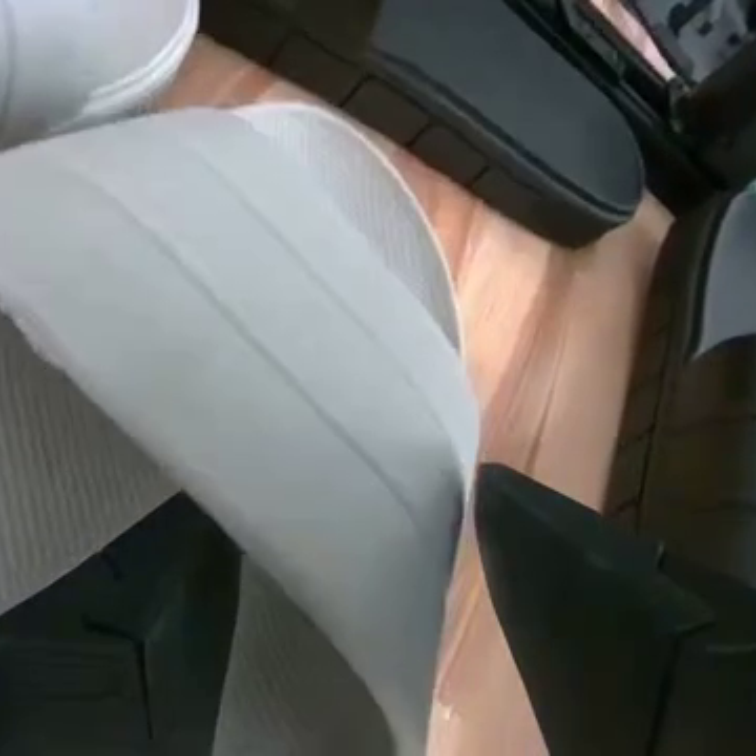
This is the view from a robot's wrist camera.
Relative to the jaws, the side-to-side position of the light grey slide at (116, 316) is 33 mm left.
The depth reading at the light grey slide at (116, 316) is 78 mm.
